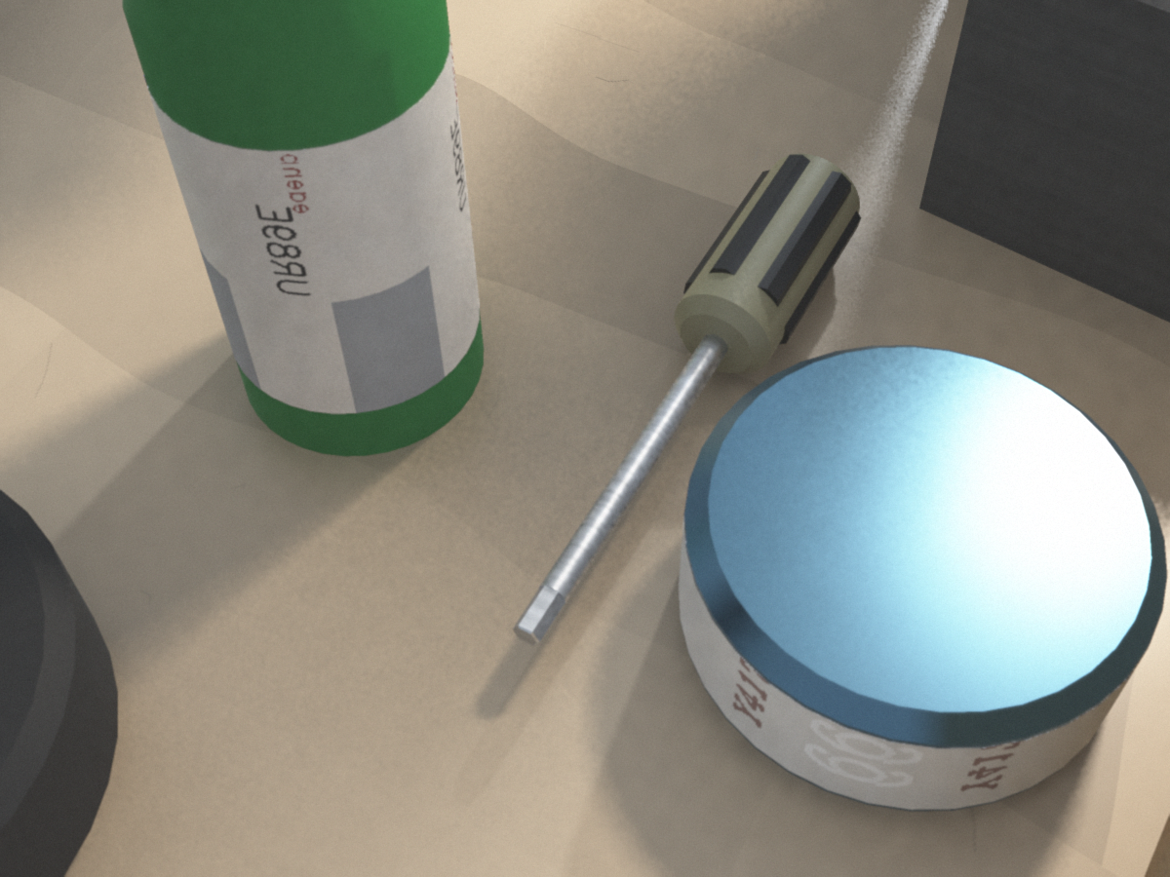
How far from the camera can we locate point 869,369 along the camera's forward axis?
276mm

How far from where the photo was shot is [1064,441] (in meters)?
0.266

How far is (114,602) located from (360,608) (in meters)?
0.049

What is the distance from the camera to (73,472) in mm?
308

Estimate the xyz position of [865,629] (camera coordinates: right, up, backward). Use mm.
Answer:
(47, -32, -243)

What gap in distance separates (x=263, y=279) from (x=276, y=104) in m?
0.043

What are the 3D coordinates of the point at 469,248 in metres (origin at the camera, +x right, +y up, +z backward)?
(-0.023, 0.038, -0.293)

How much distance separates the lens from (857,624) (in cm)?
24.4

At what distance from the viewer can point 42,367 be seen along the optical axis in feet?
1.067

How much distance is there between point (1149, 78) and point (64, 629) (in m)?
0.231

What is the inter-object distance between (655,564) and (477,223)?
0.105 metres

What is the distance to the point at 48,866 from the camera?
0.245 metres

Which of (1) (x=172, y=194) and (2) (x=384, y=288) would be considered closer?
(2) (x=384, y=288)

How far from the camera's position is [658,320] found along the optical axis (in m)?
0.331

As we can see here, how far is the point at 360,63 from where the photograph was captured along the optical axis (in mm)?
232

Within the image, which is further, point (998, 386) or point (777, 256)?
point (777, 256)

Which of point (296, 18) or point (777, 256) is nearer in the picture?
point (296, 18)

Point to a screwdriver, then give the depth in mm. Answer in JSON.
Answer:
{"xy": [723, 331], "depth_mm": 306}
